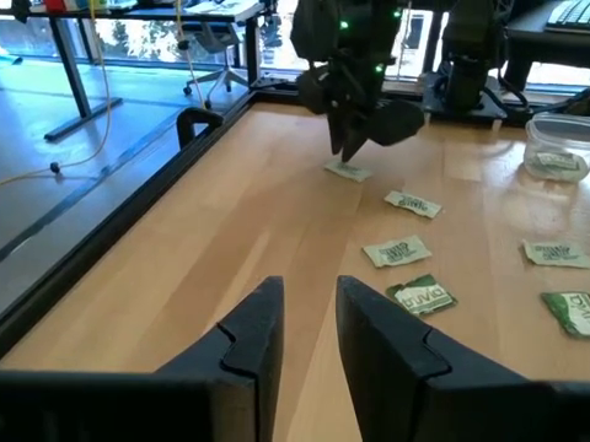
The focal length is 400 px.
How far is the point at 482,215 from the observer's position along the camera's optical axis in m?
0.47

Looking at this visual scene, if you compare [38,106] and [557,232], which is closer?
[557,232]

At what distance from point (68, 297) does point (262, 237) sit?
20.2 cm

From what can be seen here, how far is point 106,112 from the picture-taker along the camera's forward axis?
286.5 cm

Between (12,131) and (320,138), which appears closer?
(320,138)

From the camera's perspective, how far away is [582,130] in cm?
53.3

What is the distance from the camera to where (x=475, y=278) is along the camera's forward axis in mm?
391

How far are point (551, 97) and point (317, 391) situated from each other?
2.178ft

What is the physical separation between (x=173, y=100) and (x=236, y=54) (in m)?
0.61

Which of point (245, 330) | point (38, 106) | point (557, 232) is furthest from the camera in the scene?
point (38, 106)

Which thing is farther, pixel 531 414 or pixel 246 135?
pixel 246 135

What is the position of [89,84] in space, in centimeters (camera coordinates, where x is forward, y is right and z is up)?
(328.3, -177.6, 118.2)

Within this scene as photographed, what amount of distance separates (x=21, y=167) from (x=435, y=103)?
7.845 ft

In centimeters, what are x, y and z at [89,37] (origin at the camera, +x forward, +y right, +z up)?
(335.7, -181.7, 162.3)

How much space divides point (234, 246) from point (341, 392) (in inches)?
7.56

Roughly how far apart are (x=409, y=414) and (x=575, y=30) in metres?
1.05

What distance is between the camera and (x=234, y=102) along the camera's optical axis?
0.70 metres

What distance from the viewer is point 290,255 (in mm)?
412

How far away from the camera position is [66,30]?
2.40 meters

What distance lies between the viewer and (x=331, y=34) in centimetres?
40.4

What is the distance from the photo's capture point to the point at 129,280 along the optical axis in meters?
0.38

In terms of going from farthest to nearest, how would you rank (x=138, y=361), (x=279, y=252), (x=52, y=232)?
(x=52, y=232), (x=279, y=252), (x=138, y=361)

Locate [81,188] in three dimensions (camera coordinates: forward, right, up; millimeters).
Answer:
(2027, -1138, 174)
